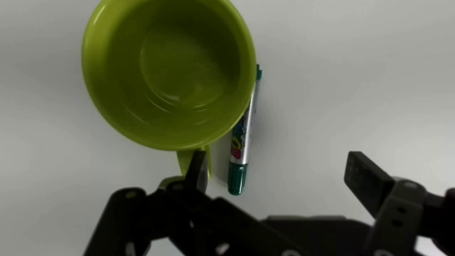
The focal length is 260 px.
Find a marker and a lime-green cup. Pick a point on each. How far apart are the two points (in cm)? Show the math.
Marker: pixel (240, 142), depth ≈ 22.3 cm
Lime-green cup: pixel (169, 58), depth ≈ 20.7 cm
Offset in the image plane ≈ 8.9 cm
Depth offset = 22.3 − 20.7 = 1.6 cm
Distance = √(offset in the image plane² + depth offset²) = √(8.9² + 1.6²) = 9.0 cm
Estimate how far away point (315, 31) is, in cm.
22.0
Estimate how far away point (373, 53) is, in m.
0.229
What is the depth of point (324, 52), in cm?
22.5
